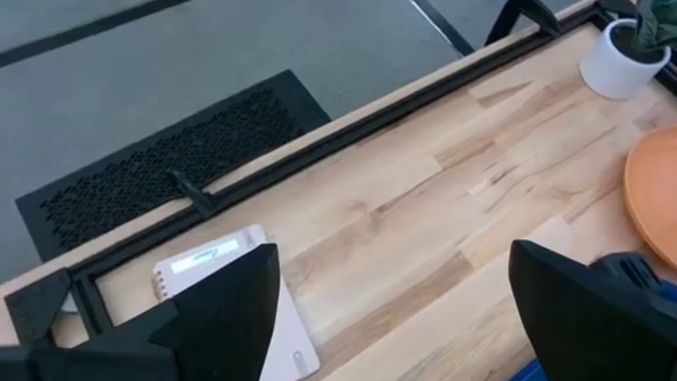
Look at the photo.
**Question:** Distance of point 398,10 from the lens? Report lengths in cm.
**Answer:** 196.8

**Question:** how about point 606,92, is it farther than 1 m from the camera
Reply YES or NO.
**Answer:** NO

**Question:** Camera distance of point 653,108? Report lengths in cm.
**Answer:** 66.0

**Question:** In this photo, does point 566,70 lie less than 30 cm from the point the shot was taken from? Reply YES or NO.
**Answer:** NO

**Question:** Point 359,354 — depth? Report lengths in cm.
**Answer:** 47.4

